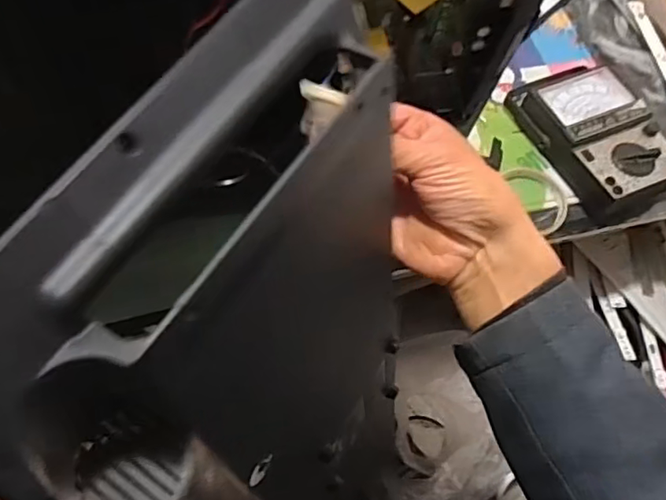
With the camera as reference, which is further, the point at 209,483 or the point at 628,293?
the point at 628,293

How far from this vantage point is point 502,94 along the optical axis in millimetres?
742

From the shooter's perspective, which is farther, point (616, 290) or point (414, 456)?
point (616, 290)

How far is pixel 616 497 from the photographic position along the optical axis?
1.060ft

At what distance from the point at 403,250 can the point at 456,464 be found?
398 millimetres

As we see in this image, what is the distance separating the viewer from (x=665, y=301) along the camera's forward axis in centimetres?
81.5

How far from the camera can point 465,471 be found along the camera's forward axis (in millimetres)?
655

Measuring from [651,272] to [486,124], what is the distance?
1.064 ft

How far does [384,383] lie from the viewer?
0.509 metres

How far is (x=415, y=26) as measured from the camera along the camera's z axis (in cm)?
36.4

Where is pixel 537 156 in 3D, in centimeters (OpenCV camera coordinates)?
(23.5, -10.6, 70.5)

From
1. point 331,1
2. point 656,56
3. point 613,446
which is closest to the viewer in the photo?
point 331,1

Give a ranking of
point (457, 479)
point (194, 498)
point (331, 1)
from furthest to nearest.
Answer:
point (457, 479) → point (331, 1) → point (194, 498)

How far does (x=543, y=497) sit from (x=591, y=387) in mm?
81

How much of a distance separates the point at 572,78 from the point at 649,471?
0.528 meters

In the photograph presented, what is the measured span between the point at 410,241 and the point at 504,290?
0.062m

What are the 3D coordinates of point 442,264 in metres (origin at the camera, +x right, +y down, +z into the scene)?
(0.064, 0.010, 0.347)

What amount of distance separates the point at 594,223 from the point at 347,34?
519 mm

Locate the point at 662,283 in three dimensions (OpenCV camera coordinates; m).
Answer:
(0.444, 0.050, 0.821)

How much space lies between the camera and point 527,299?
1.131 ft

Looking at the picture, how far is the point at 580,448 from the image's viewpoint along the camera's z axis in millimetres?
328

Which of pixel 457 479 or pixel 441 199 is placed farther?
pixel 457 479

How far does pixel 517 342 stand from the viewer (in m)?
0.341
